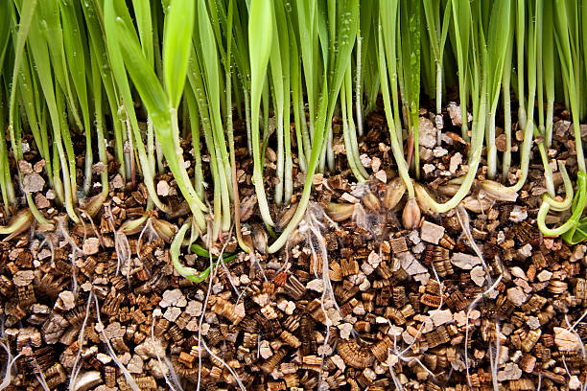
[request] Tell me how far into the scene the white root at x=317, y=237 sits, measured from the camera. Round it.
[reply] 0.15 m.
